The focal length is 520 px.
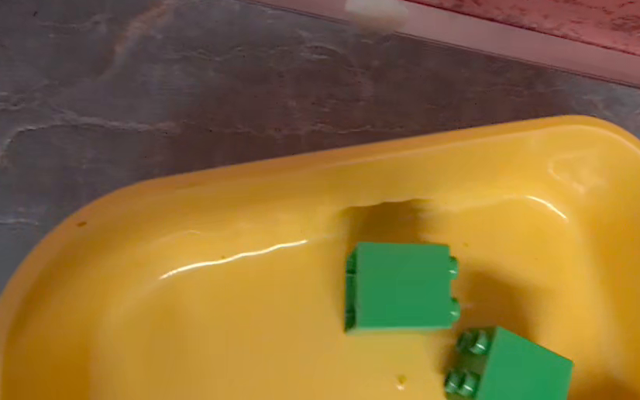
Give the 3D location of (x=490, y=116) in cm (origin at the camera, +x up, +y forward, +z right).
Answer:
(4.1, 26.4, 9.0)

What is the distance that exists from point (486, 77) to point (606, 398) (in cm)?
16.4

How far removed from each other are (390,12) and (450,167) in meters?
0.119

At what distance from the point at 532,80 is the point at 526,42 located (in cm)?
3.4

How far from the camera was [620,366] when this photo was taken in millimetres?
230

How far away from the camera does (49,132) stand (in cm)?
24.0

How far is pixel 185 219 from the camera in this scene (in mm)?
193

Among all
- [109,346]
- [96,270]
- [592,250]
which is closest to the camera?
[96,270]

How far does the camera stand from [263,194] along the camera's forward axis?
0.189 meters

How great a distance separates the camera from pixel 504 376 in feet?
0.650

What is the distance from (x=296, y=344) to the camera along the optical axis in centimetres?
22.4

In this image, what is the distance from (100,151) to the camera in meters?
0.240

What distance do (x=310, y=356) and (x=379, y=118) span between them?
108 millimetres

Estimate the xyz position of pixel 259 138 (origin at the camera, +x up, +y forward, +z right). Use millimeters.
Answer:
(26, 247, -24)

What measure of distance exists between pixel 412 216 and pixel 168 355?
0.111 metres

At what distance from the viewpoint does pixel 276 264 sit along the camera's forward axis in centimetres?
23.0

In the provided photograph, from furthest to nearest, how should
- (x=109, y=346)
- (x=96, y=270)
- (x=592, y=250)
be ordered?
(x=592, y=250) > (x=109, y=346) > (x=96, y=270)

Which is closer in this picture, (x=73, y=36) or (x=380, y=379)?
(x=380, y=379)

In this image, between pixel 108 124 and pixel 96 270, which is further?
pixel 108 124

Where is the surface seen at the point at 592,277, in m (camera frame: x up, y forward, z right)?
(-0.037, 0.240, 0.137)

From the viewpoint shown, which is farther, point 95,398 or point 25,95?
point 25,95

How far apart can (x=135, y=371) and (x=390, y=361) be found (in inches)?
3.83

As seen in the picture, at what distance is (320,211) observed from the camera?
0.217 m
